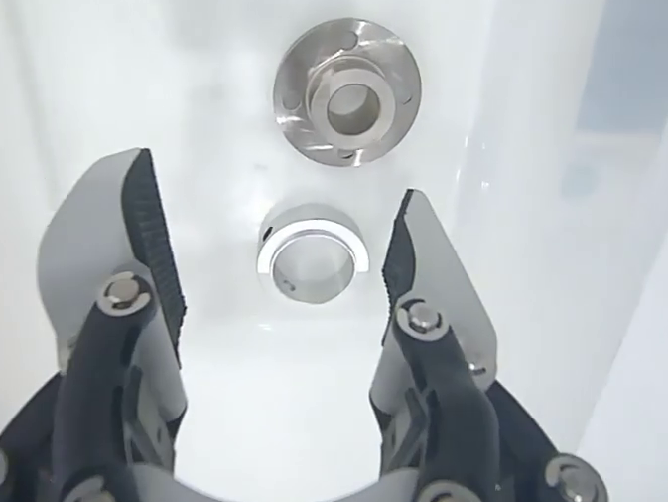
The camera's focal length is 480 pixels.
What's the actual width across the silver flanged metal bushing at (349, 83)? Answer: 5.5 centimetres
